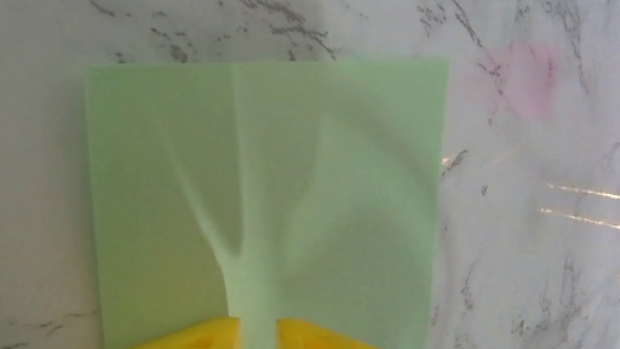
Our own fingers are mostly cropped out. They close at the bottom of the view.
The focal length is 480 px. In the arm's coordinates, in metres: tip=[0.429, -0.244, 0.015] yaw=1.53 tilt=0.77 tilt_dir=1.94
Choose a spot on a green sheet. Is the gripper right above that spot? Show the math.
Green sheet: at (264, 190)
Going straight down, the gripper lands at: (251, 338)
Error right in the image ≈ 0.003 m
Error up in the image ≈ 0.030 m
Image right, in the arm's axes = (cos(yaw), sin(yaw)) = (cos(1.53), sin(1.53)) = (0.041, 0.999)
Image up, in the arm's axes = (-sin(yaw), cos(yaw)) = (-0.999, 0.041)
Move = error right * image right + error up * image up = 0.003 * (0.041, 0.999) + 0.030 * (-0.999, 0.041) = (-0.030, 0.004) m
New position = tip + move = (0.429, -0.244) + (-0.030, 0.004) = (0.399, -0.240) m
Distance to move = sqrt((-0.030)^2 + 0.004^2) = 0.030 m
Lined up (within 0.02 m)? 0.030 >= 0.02, so no
